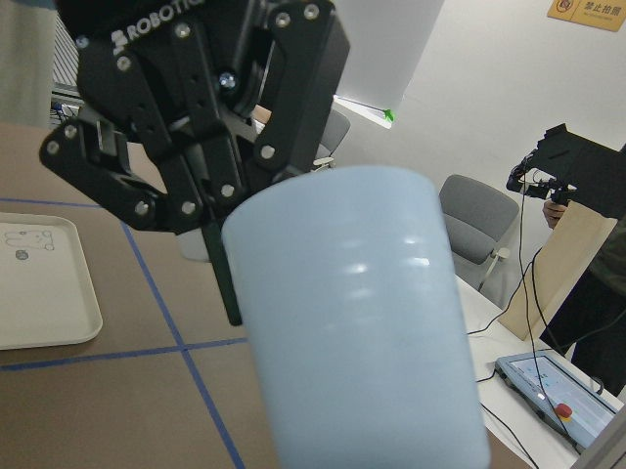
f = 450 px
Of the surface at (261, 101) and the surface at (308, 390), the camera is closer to the surface at (308, 390).
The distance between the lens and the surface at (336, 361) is 11.3 centimeters.
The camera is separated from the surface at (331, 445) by 11.2 centimeters.
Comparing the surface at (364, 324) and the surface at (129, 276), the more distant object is the surface at (129, 276).
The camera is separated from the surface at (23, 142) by 100.5 centimeters.
